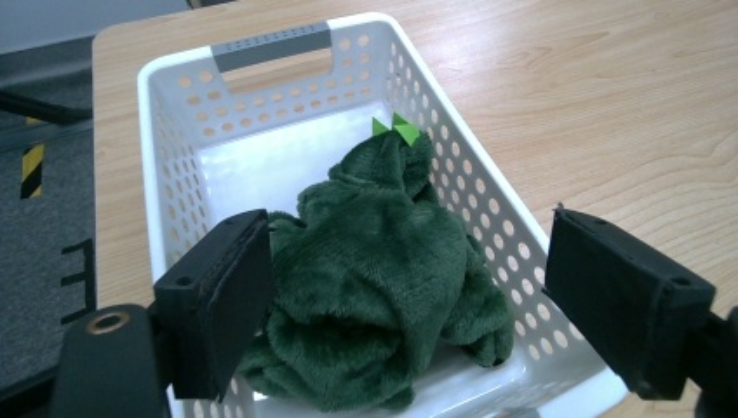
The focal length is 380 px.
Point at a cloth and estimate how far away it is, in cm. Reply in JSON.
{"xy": [375, 288], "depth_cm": 15.4}
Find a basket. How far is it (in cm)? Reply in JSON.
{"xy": [270, 47], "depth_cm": 25.3}
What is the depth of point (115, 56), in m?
0.356
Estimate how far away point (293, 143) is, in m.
0.298
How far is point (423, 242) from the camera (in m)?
0.154
